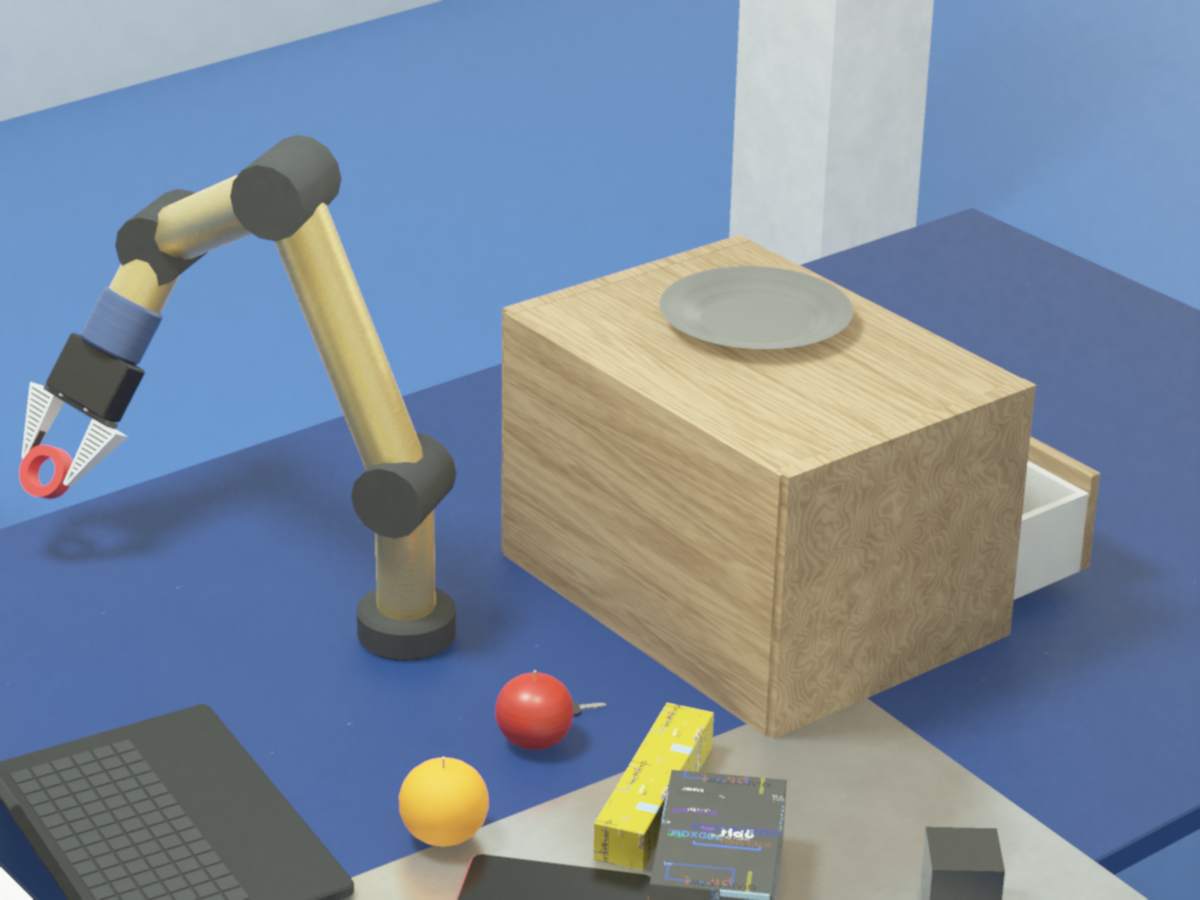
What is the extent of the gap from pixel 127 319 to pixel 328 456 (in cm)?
35.4

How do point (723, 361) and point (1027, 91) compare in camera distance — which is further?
point (1027, 91)

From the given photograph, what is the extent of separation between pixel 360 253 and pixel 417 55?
102.9cm

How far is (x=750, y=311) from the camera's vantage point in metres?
2.711

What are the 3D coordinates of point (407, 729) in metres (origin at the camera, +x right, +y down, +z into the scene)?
(-0.175, 0.255, 2.558)

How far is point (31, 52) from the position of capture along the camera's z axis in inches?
220.49

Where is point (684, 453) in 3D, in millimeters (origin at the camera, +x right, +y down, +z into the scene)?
(76, 3, 2534)

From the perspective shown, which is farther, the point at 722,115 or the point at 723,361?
the point at 722,115

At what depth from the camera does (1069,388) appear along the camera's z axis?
3191 mm

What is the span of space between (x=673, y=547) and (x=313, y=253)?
426mm

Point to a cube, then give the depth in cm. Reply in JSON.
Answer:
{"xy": [962, 864], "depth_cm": 229.3}

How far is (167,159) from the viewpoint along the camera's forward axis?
545.1cm

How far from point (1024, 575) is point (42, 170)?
3.107m

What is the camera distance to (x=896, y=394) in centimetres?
257.0

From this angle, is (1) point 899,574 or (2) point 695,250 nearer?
(1) point 899,574

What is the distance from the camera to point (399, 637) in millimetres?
2643

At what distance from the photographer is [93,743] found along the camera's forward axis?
2.506 metres

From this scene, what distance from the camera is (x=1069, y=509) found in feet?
9.010
